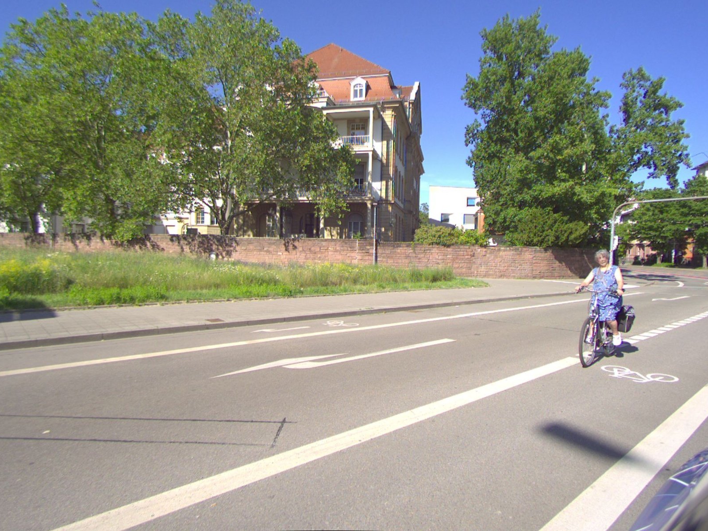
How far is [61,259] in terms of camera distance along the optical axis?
14.5 metres

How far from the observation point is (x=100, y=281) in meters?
11.8

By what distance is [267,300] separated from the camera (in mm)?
12894

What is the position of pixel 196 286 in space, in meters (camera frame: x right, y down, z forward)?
(-5.03, 0.66, 13.82)

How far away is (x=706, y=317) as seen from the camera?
12730 millimetres

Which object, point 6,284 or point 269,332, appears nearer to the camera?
point 269,332

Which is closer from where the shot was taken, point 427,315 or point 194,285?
point 427,315

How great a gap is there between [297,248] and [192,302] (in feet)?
63.1

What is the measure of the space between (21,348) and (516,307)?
13.1 m

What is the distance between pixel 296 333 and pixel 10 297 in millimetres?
6642

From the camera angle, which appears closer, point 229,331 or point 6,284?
point 229,331

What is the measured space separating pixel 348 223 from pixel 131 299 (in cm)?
3324

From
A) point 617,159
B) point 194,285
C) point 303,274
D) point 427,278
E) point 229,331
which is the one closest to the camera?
point 229,331

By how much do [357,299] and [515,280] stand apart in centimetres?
1582

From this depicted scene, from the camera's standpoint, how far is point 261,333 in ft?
28.4

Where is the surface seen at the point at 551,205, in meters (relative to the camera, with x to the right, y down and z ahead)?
(14.45, -4.25, 32.94)

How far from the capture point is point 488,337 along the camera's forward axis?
28.8 feet

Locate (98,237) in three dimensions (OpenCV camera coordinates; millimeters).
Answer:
(-21297, -2208, 35556)

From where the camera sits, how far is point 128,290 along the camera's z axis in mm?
10996

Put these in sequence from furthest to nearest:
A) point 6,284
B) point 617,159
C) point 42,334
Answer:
1. point 617,159
2. point 6,284
3. point 42,334

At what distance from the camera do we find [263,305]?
1193 centimetres

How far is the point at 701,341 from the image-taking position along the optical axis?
878 centimetres

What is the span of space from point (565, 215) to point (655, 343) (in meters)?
26.0
